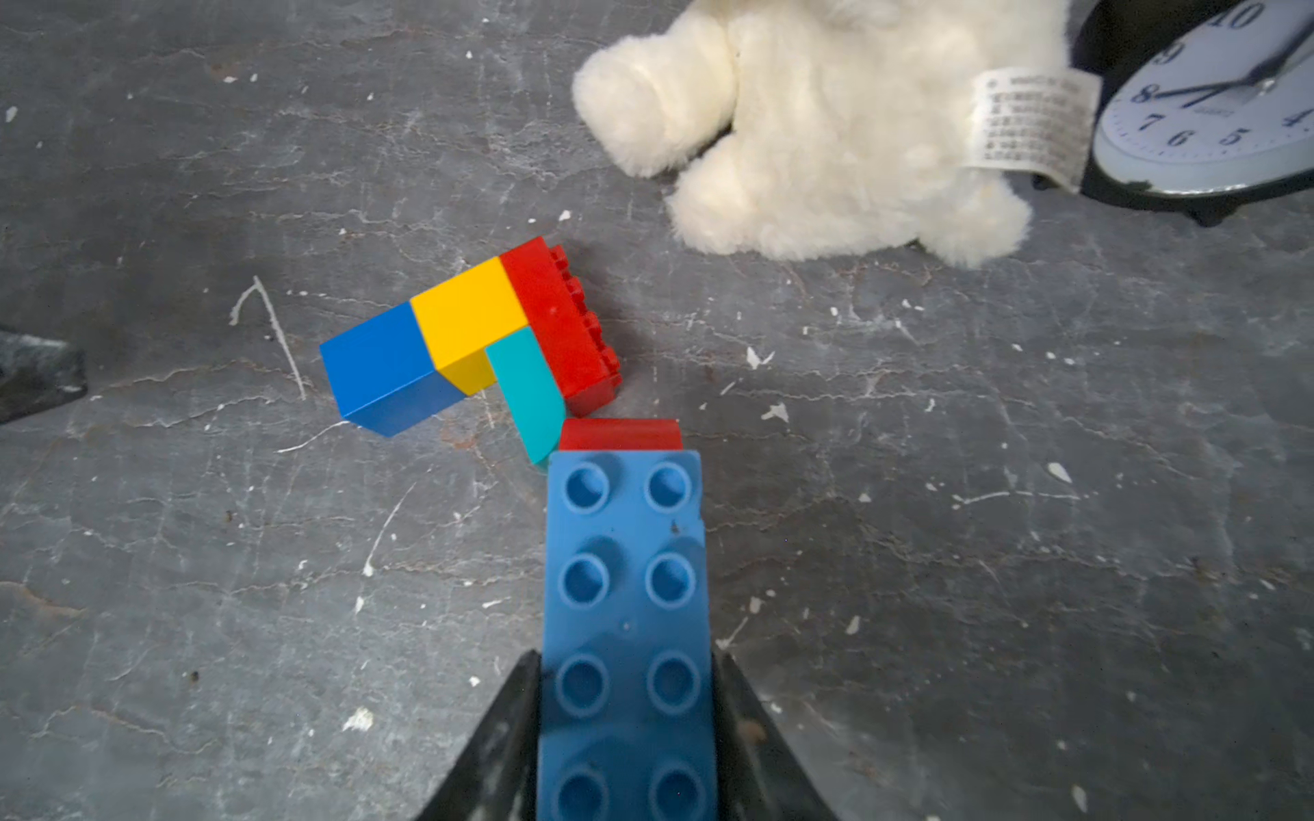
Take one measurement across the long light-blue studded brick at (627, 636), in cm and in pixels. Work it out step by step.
Physical size ≈ 3.0 cm
Edges: (544, 636), (710, 636)
Apparent size = 710 - 544 = 166 px
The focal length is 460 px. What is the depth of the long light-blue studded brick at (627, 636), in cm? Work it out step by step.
Depth = focal length × physical size / apparent size = 460 × 3.0 / 166 = 8.3 cm
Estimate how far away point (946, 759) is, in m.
0.160
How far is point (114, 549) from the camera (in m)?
0.193
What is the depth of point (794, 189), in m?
0.160
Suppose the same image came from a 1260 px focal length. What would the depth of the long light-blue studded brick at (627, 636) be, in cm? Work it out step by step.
Depth = focal length × physical size / apparent size = 1260 × 3.0 / 166 = 22.8 cm
